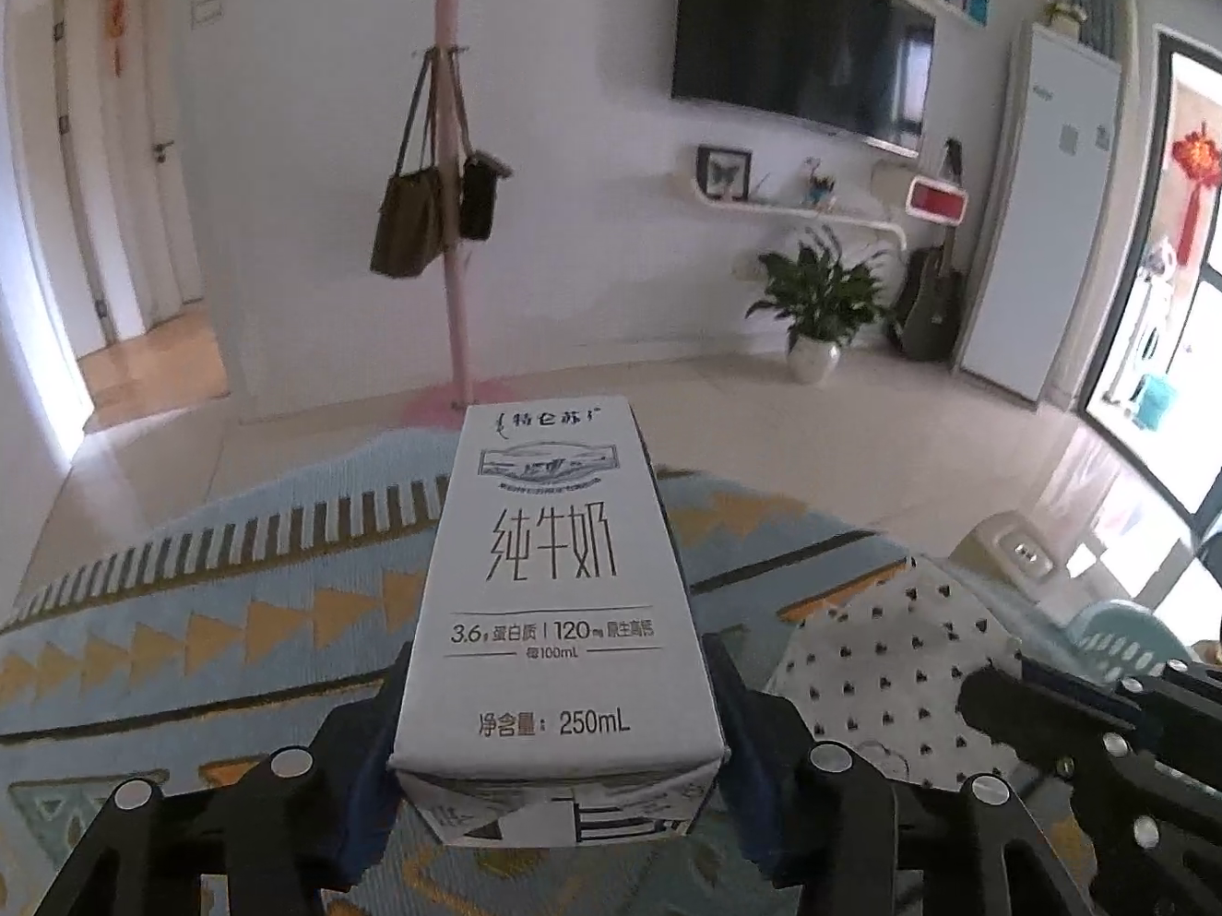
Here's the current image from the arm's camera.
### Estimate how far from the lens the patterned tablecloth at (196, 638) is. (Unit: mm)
176 millimetres

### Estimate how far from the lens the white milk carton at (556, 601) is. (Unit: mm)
112 millimetres

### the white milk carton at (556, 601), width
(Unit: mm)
54 millimetres

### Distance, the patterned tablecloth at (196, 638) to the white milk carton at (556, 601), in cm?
15.3 centimetres

